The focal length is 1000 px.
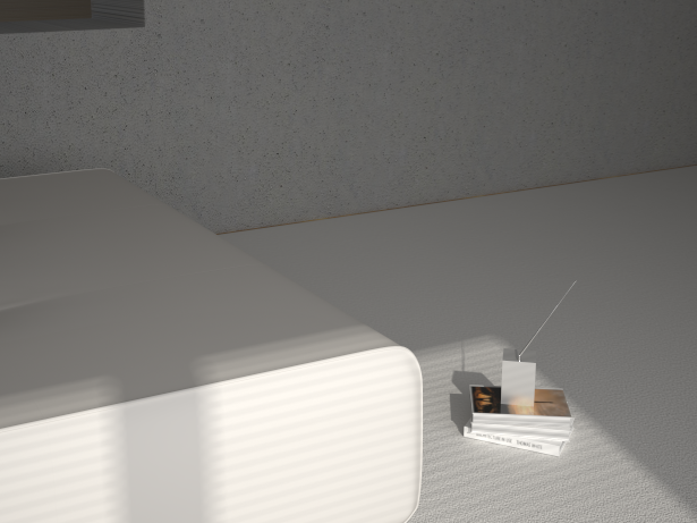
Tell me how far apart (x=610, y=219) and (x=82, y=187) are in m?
2.79

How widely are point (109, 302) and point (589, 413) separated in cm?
147

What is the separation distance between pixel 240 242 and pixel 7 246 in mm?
1980

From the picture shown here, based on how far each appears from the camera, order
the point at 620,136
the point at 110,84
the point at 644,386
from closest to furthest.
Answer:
the point at 644,386 → the point at 110,84 → the point at 620,136

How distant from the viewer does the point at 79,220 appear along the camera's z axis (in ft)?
10.2

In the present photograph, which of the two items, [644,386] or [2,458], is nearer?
[2,458]

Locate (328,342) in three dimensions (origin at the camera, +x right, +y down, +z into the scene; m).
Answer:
(-0.04, 0.17, 2.14)

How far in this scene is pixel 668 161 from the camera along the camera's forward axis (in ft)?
20.8

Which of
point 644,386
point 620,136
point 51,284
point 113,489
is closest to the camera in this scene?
point 113,489

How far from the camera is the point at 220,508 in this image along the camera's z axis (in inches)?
77.7

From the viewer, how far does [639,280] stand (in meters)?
4.21

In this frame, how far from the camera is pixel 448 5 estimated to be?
5.22 metres

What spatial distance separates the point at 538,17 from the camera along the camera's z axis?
554 cm

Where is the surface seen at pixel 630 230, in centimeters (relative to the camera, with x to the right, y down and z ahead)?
(136, -15, 495)

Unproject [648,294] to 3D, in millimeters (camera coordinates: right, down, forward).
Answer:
(1181, 126, 4048)

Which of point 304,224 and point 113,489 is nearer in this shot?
point 113,489

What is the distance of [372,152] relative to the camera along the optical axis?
5.22 m

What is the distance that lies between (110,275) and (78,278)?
81 millimetres

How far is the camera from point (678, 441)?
286 centimetres

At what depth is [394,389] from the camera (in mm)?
2120

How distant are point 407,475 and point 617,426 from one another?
98 cm

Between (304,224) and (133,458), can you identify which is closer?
(133,458)

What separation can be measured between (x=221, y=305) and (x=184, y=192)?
2.48 metres
